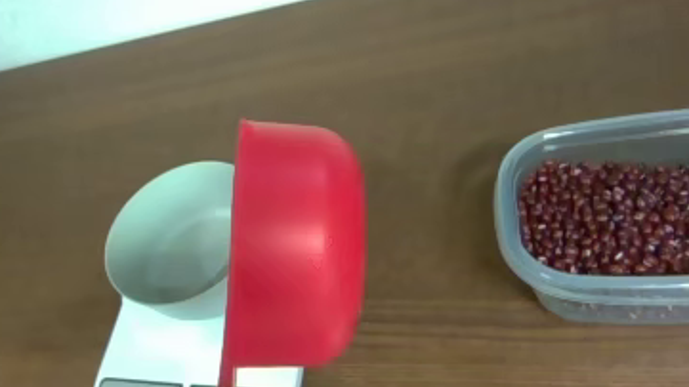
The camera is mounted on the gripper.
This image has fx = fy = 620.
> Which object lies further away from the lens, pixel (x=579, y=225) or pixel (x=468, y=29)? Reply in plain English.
Pixel (x=468, y=29) is the farther one.
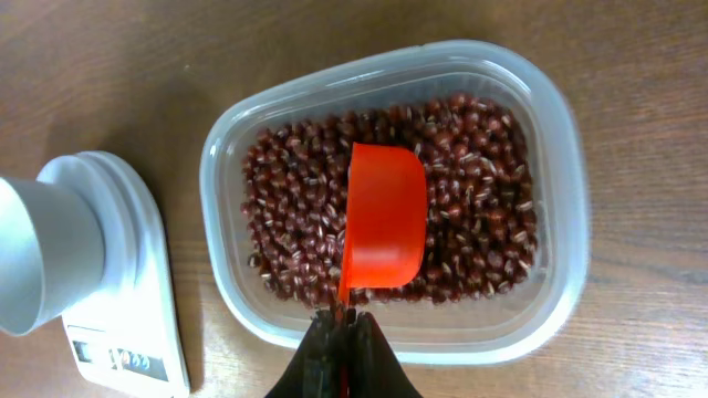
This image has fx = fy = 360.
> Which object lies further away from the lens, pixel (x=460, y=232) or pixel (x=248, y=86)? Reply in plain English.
Pixel (x=248, y=86) is the farther one.
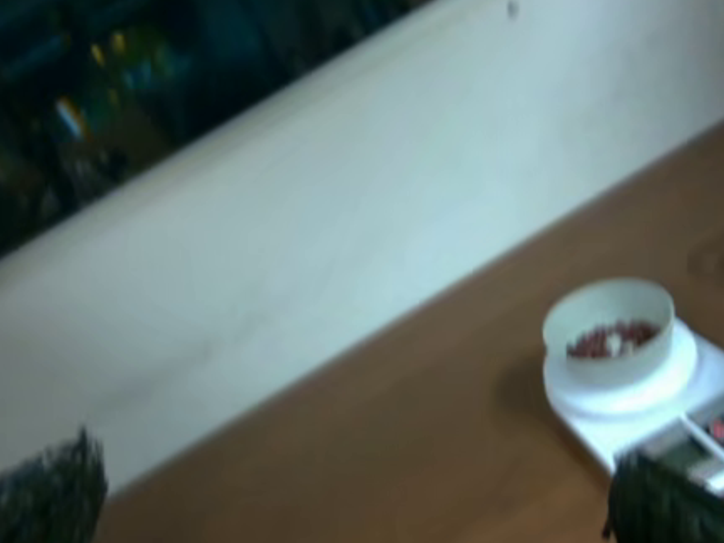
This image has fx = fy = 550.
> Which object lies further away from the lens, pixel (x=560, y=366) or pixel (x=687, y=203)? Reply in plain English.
Pixel (x=687, y=203) is the farther one.
